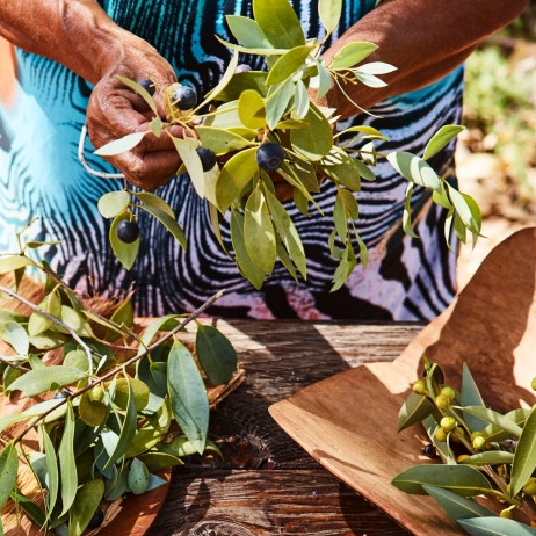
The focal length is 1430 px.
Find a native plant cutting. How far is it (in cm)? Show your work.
Pixel: (280, 146)
Edge pixels: (95, 153), (461, 129)
Apparent size = √((461 − 95)² + (153 − 129)²) = 367 px
Actual size ≈ 24.0 cm
Depth = focal length × actual size ÷ apparent size = 1430 × 24.0 ÷ 367 = 93.5 cm
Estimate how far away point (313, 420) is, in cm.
108.2
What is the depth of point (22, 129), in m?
1.306
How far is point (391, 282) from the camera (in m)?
1.398
